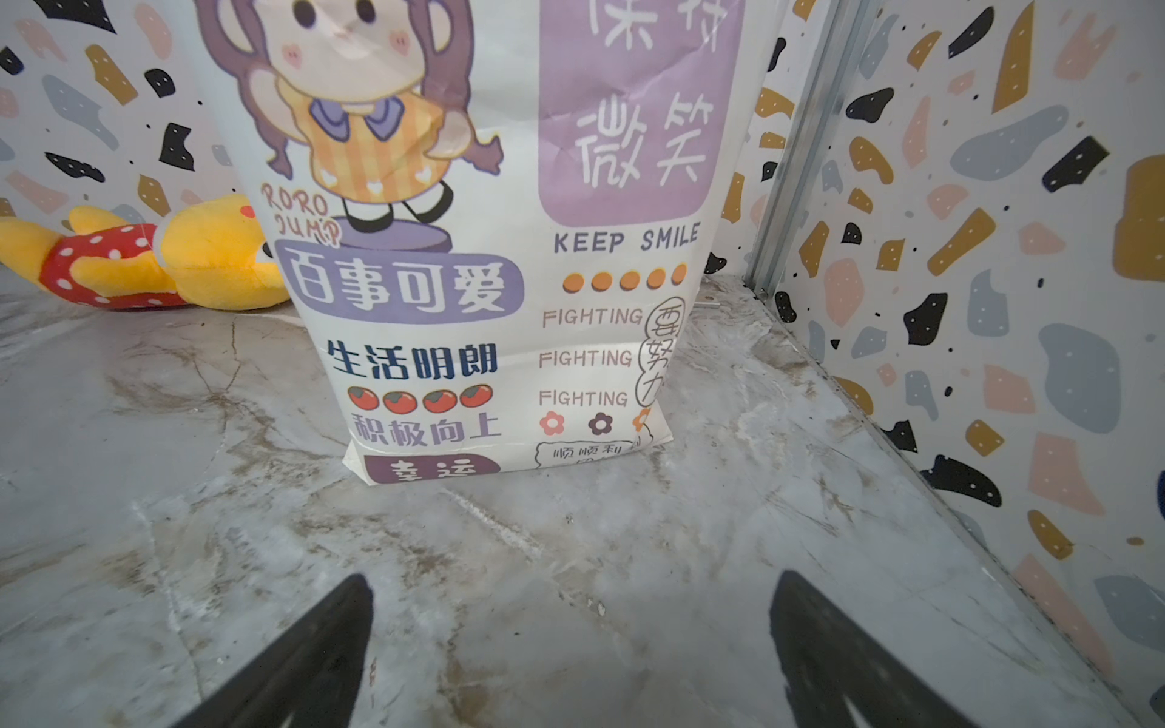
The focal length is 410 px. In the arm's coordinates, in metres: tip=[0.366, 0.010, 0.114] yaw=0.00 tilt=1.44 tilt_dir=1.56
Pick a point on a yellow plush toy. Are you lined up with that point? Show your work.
Yellow plush toy: pixel (158, 258)
Where the gripper would land if it went straight down: below the image
Offset right in the image ≈ -0.302 m
Offset up in the image ≈ 0.242 m
Image right, in the arm's axes = (cos(yaw), sin(yaw)) = (cos(0.00), sin(0.00)) = (1.000, 0.000)
Image up, in the arm's axes = (-sin(yaw), cos(yaw)) = (0.000, 1.000)
Move = offset right × image right + offset up × image up = -0.302 × (1.000, 0.000) + 0.242 × (0.000, 1.000) = (-0.302, 0.242) m
New position = tip + move = (0.366, 0.010) + (-0.302, 0.242) = (0.064, 0.252) m
Length of the move = √((-0.302)² + 0.242²) = 0.387 m
Lined up (within 0.02 m)? 0.387 ≥ 0.02, so no
